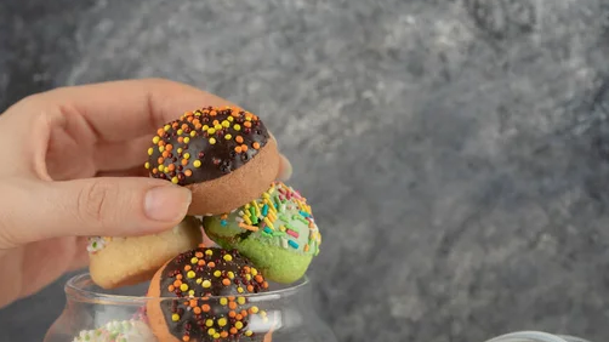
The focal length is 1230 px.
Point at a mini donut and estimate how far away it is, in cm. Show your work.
Position in the image: (216, 158)
Endpoints: (149, 152), (279, 163)
Span in the image = sqrt((279 - 149)^2 + (163 - 152)^2) = 130 px
Actual span: about 4.4 cm
Depth = focal length * actual span / span in the image = 1230 * 4.4 / 130 = 41.6 cm
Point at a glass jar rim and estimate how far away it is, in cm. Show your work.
Position in the image: (112, 298)
Endpoints: (66, 291), (308, 286)
Span in the image = sqrt((308 - 66)^2 + (291 - 286)^2) = 242 px
Actual span: about 8.4 cm
Depth = focal length * actual span / span in the image = 1230 * 8.4 / 242 = 42.7 cm
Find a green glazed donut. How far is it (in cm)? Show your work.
Position in the image: (271, 233)
Endpoints: (205, 217), (319, 245)
Span in the image = sqrt((319 - 205)^2 + (245 - 217)^2) = 117 px
Actual span: about 4.1 cm
Depth = focal length * actual span / span in the image = 1230 * 4.1 / 117 = 43.1 cm
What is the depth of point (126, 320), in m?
0.409
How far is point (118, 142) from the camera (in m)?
0.554
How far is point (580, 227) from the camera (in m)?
0.555
